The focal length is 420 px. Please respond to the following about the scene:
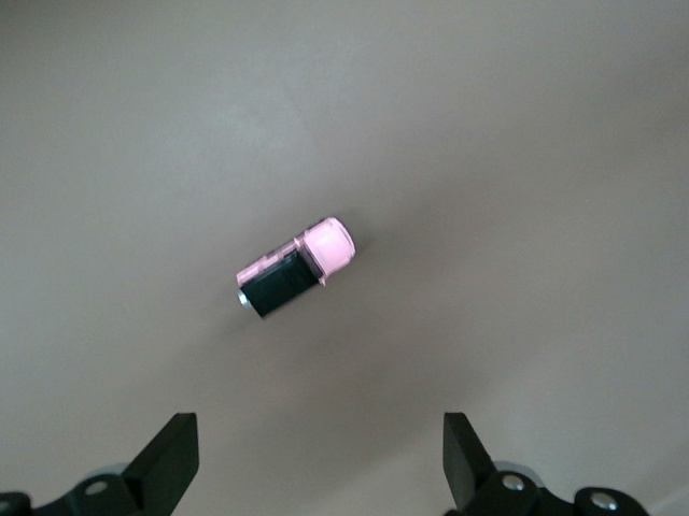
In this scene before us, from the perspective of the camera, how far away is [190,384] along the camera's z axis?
1.584 ft

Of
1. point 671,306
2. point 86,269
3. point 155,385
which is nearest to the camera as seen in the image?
point 86,269

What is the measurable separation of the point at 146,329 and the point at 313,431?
0.233 metres

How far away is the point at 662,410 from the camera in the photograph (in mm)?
582

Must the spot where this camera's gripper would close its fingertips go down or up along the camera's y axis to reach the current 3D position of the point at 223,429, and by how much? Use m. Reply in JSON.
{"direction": "down", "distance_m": 0.139}

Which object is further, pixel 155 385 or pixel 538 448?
pixel 538 448

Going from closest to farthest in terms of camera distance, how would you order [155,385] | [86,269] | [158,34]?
[158,34] < [86,269] < [155,385]

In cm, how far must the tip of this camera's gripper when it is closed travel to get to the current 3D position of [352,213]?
32.2

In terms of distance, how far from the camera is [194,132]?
0.423 metres

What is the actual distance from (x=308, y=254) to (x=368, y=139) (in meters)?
0.140

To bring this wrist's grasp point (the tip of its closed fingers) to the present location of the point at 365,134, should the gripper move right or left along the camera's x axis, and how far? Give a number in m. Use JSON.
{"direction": "right", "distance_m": 0.029}

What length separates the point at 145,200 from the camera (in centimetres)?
43.2

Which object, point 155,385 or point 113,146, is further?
point 155,385

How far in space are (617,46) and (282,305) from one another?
0.466 m

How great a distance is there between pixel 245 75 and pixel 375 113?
13.7 cm

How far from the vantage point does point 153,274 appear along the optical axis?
450 millimetres

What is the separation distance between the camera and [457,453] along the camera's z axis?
130 mm

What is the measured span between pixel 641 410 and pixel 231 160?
0.632 m

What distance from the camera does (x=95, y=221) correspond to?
430 mm

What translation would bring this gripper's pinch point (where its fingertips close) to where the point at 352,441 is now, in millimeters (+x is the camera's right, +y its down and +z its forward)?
(16, 165, 364)

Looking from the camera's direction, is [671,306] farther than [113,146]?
Yes

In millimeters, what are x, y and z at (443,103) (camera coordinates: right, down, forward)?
(103, -172, 450)

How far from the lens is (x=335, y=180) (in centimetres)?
45.3

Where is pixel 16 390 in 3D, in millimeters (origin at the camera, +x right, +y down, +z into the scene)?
(-366, 142, 458)

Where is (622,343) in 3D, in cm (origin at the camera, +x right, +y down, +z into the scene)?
(36.5, 10.7, 54.9)

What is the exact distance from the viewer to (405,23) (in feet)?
1.399

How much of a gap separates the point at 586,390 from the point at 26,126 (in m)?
0.720
